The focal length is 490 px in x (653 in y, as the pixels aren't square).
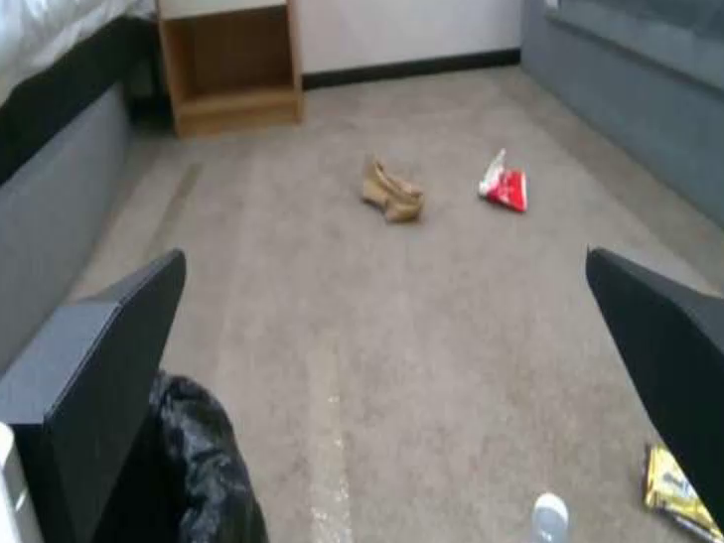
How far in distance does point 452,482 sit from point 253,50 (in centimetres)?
146.5

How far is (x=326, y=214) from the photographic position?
1.062 metres

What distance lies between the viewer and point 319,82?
181.6 centimetres

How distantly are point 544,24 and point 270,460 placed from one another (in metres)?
1.391

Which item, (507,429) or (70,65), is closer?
(507,429)

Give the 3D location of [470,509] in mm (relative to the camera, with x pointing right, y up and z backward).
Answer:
(115, -191, -530)

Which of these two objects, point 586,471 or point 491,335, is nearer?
point 586,471

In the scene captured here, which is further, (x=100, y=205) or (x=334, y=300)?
(x=100, y=205)

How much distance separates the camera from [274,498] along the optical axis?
55.3cm

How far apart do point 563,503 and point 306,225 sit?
0.653m

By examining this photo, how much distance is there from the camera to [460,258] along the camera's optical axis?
89.9 centimetres

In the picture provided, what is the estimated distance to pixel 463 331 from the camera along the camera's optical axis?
75.0cm

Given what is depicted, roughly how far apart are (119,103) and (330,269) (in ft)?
2.694

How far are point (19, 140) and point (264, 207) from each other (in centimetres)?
47.7

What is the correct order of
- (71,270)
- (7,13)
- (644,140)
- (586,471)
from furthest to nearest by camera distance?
(644,140) > (71,270) > (7,13) > (586,471)

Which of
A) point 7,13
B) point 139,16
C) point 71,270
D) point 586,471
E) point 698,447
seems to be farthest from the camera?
point 139,16

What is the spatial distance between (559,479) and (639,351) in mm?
492

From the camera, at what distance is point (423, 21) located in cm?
177.0

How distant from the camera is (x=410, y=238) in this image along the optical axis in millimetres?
966

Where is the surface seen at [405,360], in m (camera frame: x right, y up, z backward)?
(0.061, -0.096, -0.708)

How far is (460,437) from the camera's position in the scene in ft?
1.978

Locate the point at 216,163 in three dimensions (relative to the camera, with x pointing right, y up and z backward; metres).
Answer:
(-0.405, 0.225, -1.329)

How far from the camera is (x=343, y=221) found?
1034mm
